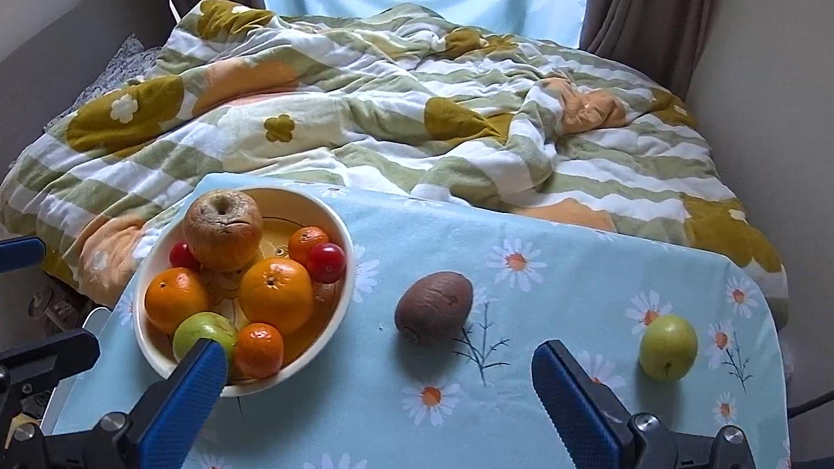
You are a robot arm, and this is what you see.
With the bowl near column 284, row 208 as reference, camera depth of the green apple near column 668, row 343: closer.
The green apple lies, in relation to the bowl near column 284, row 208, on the right side of it in the image.
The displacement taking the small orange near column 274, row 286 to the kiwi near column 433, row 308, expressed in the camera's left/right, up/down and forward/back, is 10.9 centimeters to the right, 1.5 centimeters down and 0.4 centimeters forward.
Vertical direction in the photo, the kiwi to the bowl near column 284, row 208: up.
